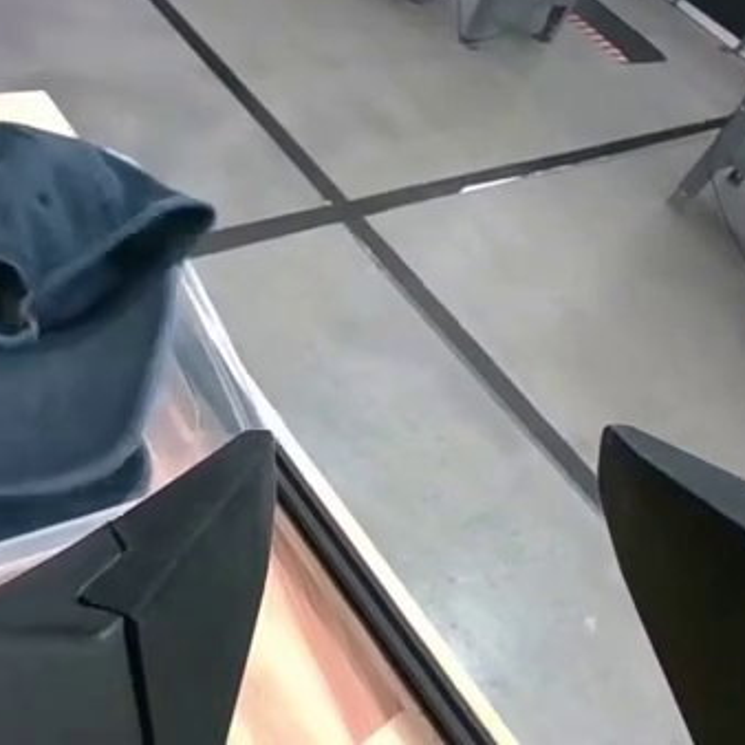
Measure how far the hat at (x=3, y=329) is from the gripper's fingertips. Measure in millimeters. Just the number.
308
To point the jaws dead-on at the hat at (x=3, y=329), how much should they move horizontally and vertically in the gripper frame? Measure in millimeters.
left 197, down 58
